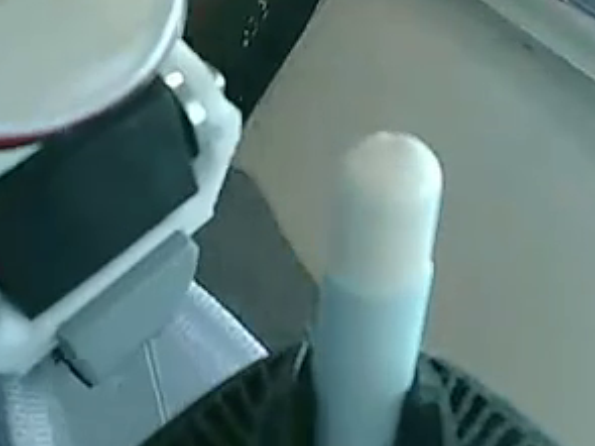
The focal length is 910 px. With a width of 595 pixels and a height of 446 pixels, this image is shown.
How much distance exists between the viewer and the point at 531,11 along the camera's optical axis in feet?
1.84

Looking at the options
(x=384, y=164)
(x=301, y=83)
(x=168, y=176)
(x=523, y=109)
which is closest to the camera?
(x=384, y=164)

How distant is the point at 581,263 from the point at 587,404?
8.3 centimetres

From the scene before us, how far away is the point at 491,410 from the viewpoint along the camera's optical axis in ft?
0.37

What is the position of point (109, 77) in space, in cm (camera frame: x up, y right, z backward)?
(1.7, -2.2, -11.0)

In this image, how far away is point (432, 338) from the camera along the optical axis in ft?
1.98

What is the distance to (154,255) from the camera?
143 mm

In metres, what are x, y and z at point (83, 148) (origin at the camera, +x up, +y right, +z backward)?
(0.009, -0.027, -0.119)

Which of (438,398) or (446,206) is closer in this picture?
(438,398)

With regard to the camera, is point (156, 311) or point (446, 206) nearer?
point (156, 311)

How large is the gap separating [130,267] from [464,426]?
0.06 meters

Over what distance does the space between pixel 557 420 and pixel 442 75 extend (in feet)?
0.83

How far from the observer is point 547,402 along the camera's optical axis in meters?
0.53

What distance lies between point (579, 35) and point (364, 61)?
0.676 feet

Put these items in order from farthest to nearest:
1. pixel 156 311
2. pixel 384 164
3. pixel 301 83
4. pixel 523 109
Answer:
pixel 301 83, pixel 523 109, pixel 156 311, pixel 384 164

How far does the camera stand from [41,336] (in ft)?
0.45

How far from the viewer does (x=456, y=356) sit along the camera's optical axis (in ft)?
1.92

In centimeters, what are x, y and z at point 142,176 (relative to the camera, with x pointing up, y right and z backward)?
(0.6, -2.1, -12.9)

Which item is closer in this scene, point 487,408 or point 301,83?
point 487,408

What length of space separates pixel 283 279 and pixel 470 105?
18.1 cm

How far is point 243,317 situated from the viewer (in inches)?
22.55

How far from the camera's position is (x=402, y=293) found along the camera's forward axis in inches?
4.48
